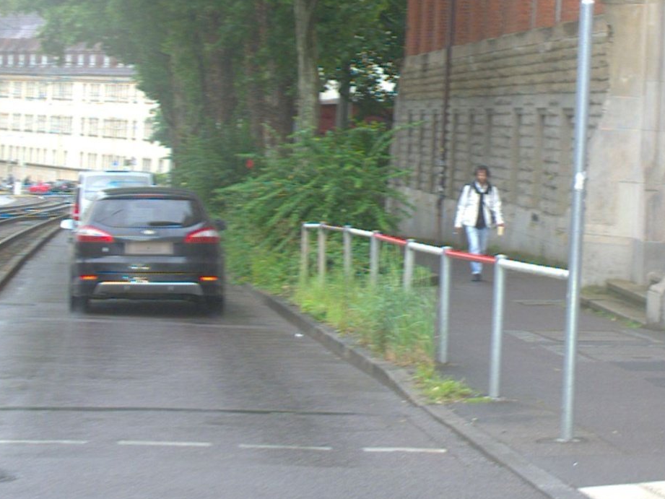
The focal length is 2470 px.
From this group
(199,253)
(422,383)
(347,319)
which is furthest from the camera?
(199,253)

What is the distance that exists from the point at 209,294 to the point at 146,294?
0.92 m

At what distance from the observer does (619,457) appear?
13760mm

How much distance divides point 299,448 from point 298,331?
11.9m

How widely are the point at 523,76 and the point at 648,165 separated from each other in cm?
1915

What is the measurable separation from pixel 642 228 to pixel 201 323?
5336 mm

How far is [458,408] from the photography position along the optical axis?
55.1 ft

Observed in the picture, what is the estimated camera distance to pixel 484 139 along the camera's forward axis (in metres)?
52.6

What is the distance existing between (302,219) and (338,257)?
253 inches

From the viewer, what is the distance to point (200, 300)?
2856 cm

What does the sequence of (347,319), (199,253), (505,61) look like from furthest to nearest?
(505,61) > (199,253) > (347,319)

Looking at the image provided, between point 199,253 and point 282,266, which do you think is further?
point 282,266

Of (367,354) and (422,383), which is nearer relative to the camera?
(422,383)

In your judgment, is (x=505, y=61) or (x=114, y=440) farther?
(x=505, y=61)

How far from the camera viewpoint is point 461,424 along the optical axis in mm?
15781

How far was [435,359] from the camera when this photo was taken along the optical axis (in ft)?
63.4

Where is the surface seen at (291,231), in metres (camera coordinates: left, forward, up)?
(0.60, 36.44, 0.26)

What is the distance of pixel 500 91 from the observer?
164ft

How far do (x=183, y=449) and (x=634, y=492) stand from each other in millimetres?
2998

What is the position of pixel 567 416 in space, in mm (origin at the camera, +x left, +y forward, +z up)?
(-1515, 16002, -1070)

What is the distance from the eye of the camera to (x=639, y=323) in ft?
83.9

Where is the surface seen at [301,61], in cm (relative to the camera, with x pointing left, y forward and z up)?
(63, 5016, 378)

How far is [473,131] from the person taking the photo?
5535cm
